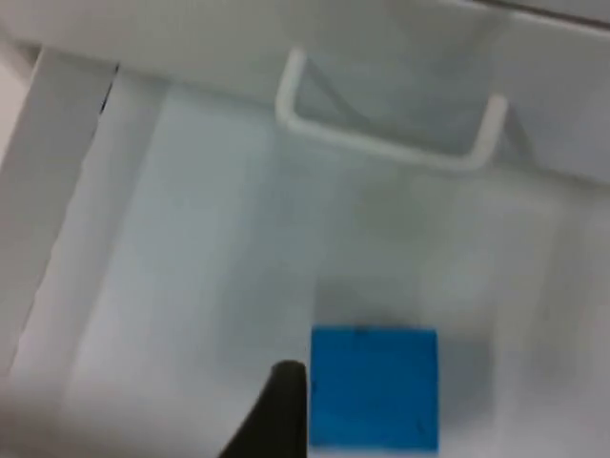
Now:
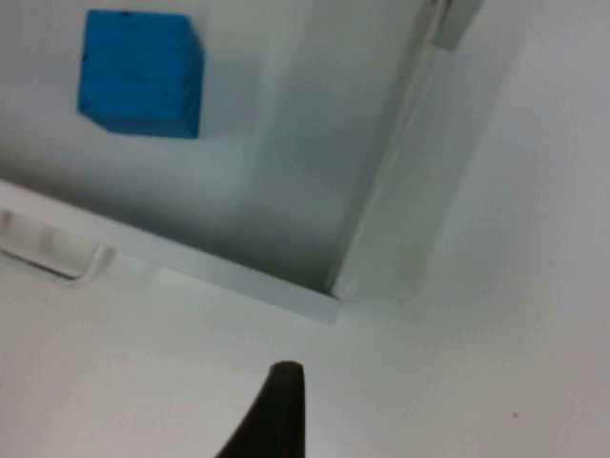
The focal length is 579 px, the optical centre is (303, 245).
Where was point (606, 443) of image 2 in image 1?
out of view
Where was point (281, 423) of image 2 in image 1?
on the gripper
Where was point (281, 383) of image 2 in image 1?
on the gripper
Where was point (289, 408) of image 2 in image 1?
on the gripper
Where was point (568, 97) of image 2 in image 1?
out of view
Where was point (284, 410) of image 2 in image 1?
on the gripper
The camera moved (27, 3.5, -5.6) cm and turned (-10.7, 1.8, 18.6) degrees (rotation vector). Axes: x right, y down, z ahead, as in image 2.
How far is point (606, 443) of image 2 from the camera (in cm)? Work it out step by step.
Match in image 1: out of view, so can't triangulate
Estimated depth: about 29.0 cm
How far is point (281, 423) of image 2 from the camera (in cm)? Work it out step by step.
Match in image 1: it moves with the camera, so can't triangulate
Estimated depth: about 8.7 cm
